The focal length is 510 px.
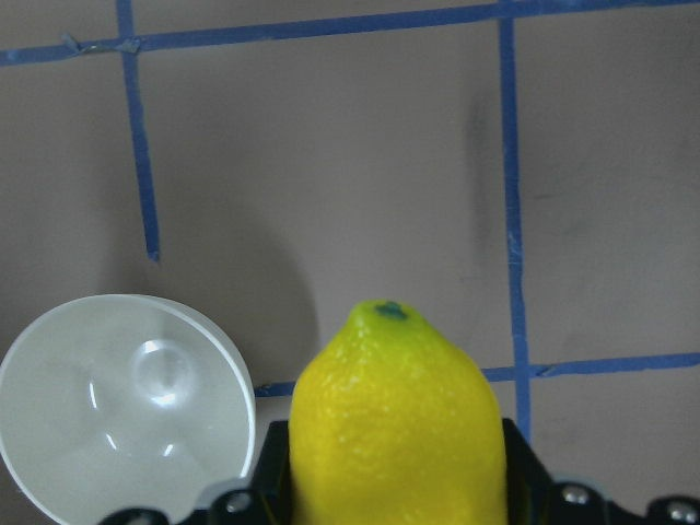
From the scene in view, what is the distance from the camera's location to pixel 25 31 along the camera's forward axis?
0.329 metres

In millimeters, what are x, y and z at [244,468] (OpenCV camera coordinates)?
(-63, 120, 295)

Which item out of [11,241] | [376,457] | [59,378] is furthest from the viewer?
[11,241]

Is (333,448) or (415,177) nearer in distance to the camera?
(333,448)

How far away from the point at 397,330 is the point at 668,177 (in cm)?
28.6

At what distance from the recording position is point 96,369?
13.99 inches

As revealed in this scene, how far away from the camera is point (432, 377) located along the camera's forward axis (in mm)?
128

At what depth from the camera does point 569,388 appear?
0.354 meters

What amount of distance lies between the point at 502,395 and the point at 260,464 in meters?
0.265

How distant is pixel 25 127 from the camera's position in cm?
33.8

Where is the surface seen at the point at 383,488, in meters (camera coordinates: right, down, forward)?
(0.007, 0.052, 0.118)

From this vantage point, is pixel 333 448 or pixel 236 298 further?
pixel 236 298

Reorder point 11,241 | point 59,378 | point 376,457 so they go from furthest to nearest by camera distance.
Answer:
point 11,241 → point 59,378 → point 376,457

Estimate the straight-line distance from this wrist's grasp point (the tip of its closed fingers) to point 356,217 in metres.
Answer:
0.201

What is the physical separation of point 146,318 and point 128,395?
0.059m

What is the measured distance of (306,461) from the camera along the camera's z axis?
0.126 metres

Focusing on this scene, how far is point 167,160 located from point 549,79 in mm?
254

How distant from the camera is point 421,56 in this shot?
1.066ft

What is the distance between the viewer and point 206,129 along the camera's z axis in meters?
0.335

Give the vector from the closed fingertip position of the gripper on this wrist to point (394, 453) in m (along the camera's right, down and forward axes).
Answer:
(-0.002, -0.013, -0.041)

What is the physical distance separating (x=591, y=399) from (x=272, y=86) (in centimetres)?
30.4

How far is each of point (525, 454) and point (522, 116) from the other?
25.4 centimetres

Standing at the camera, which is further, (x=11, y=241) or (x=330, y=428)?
(x=11, y=241)

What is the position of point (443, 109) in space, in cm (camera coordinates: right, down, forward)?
(5.9, -9.9, 32.9)

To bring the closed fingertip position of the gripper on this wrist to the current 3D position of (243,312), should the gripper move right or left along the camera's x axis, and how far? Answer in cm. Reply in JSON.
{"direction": "left", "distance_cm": 8.7}

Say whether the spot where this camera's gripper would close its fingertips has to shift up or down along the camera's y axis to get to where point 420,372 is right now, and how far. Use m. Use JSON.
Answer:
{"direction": "up", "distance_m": 0.030}

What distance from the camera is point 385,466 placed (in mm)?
119
